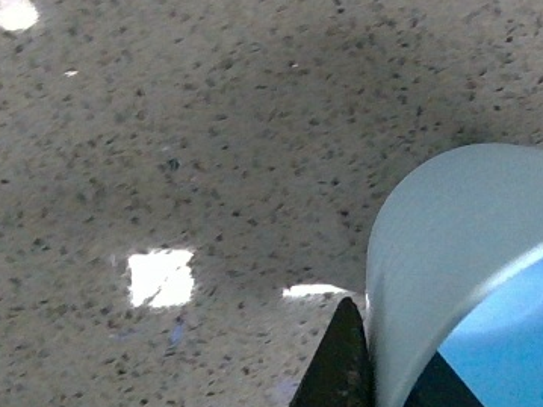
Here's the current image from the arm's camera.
**Quick one: depth of point (459, 90), in centimetres? Reply in plain English.**
Point (459, 90) sits 17.4 cm from the camera.

**Find the depth of point (49, 146). I need it in centimetres. Reply in plain English.**
Point (49, 146) lies at roughly 16.9 cm from the camera.

**What's the 3D distance point (183, 174) to point (459, 90), in centimetres? Reply in plain English.**
Point (183, 174) and point (459, 90) sit about 8.3 cm from each other.

**Need depth of point (332, 200) from the camera. I need it in centimetres. Reply in plain English.**
Relative to the camera, point (332, 200) sits at a depth of 17.6 cm.

**How far into the scene is point (40, 360), counting from the camera, in centimetres? Reply in plain English.**
The z-distance from the camera to point (40, 360) is 17.6 cm.

